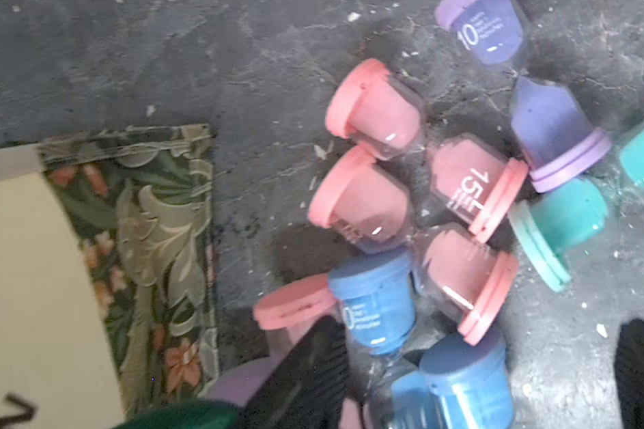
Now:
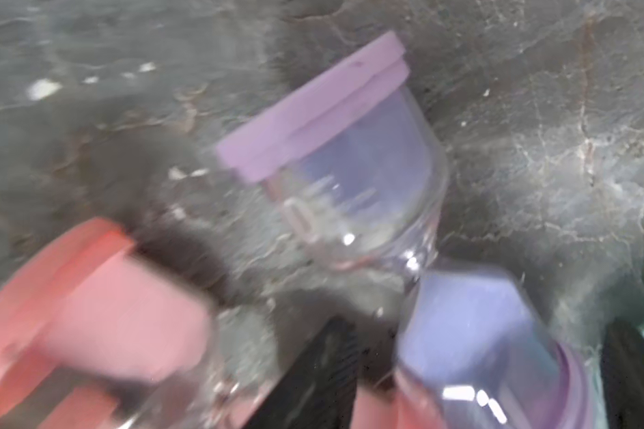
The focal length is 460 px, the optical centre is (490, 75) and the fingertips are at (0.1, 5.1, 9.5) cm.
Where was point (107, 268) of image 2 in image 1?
[382, 80]
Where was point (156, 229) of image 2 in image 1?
[396, 78]
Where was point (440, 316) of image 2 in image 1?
[531, 104]
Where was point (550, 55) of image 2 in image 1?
out of view
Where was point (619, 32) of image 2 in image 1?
out of view
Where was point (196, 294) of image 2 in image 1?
[414, 107]
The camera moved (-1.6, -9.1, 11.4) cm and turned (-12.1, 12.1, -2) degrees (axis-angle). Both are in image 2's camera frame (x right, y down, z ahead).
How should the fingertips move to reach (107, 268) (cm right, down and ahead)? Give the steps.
Match in image 1: (382, 80)
Lens distortion: small
Without the rotation = (382, 80) rotated by (12.1, -12.1, 2) degrees = (270, -28)
Parallax in y = -28 - 268 = -296 px
Pixels from centre = -28 - 75 = -103 px
Depth = (focal length · move down - pixels from centre · move ahead) / parallax = (460 · (-9.1) - (-103) · 11.4) / (-296) = (-4186 - (-1174.2)) / (-296) = -3011.8 / (-296) = 10.2 cm
Right of the camera ≈ -8.5 cm
Down from the camera ≈ 4.0 cm
Offset = (right, down, depth) - fingertips = (-8.5, 4.0, 10.2) - (0.1, 5.1, 9.5) = (-8.6, -1.1, 0.7) cm
Would the fingertips close on that exact spot? no
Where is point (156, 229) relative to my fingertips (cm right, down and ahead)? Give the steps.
Match in image 1: (396, 78)
Lens distortion: small
Without the rotation = (396, 78) rotated by (12.1, -12.1, 2) degrees = (286, -30)
Parallax in y = -30 - 229 = -259 px
Pixels from centre = -30 - 75 = -105 px
Depth = (focal length · move down - pixels from centre · move ahead) / parallax = (460 · (-9.1) - (-105) · 11.4) / (-259) = (-4186 - (-1197)) / (-259) = -2989 / (-259) = 11.5 cm
Right of the camera ≈ -8.3 cm
Down from the camera ≈ 3.6 cm
Offset = (right, down, depth) - fingertips = (-8.3, 3.6, 11.5) - (0.1, 5.1, 9.5) = (-8.4, -1.5, 2.0) cm
Would the fingertips close on that exact spot? no
